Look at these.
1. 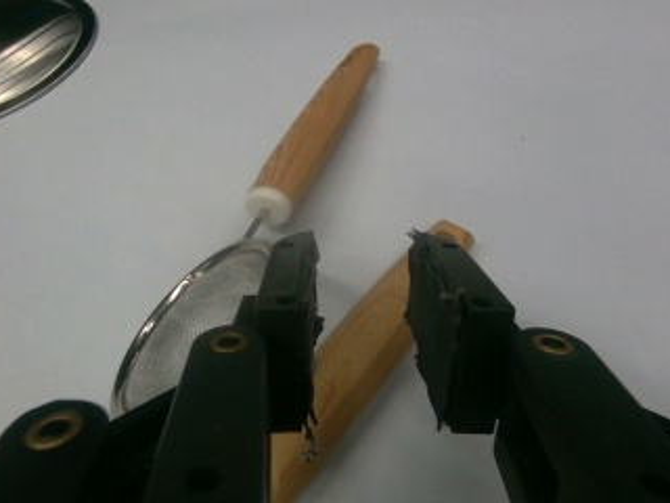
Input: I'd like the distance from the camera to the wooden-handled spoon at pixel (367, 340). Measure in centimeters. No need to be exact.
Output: 14
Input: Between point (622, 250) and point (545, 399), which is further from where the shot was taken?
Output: point (622, 250)
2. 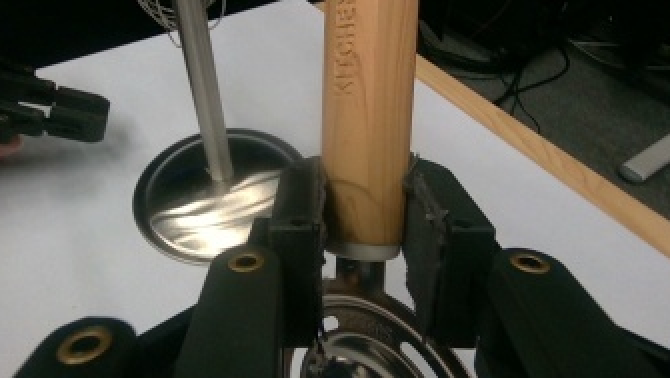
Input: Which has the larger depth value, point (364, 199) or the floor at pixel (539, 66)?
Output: floor at pixel (539, 66)
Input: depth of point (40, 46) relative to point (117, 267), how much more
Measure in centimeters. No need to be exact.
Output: 78
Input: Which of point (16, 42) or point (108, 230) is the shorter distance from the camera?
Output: point (108, 230)
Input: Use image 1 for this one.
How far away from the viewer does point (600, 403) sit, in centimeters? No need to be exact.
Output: 6
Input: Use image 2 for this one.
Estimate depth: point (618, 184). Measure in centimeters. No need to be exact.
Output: 128
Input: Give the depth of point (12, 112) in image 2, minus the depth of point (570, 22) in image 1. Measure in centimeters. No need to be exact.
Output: 4
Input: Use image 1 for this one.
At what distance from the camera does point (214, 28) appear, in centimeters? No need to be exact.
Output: 28
